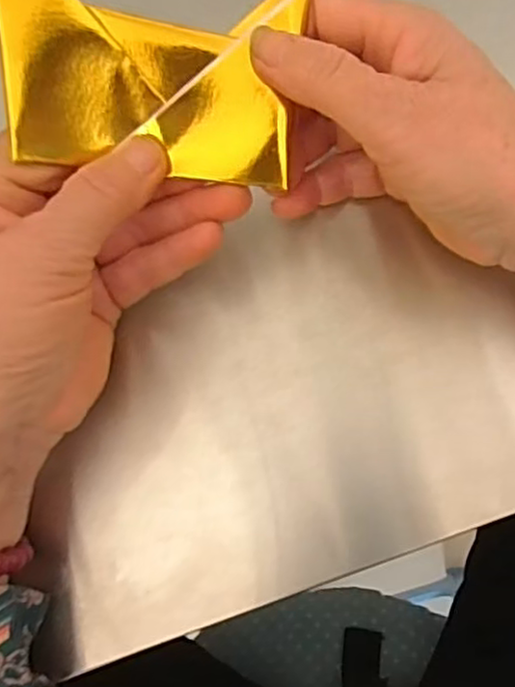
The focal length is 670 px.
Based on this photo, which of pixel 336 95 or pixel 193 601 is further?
pixel 193 601

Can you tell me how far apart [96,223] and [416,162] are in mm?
109

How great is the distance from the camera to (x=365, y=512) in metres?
0.277

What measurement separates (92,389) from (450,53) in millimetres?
181

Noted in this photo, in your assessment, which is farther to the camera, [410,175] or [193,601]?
[193,601]

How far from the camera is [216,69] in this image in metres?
0.255

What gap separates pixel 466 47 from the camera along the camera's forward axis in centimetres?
22.9

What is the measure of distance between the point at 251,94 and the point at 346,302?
0.296 feet

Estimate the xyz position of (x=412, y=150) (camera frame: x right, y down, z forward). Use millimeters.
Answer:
(53, -64, 225)

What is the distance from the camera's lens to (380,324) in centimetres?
28.9

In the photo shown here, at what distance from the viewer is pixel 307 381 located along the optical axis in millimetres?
290

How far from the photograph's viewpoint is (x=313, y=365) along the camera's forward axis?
0.955 ft

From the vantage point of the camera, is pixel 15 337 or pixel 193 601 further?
pixel 193 601

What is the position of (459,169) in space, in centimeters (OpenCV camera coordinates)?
(6.8, -5.8, 22.1)

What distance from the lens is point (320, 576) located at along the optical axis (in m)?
0.272

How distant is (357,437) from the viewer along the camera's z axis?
283mm

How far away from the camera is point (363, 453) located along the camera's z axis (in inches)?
11.09

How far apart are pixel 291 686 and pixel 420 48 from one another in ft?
1.613

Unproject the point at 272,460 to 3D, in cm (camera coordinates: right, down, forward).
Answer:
(0.8, 5.1, 28.4)

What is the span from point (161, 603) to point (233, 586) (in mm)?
30

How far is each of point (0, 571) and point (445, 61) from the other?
0.782 feet
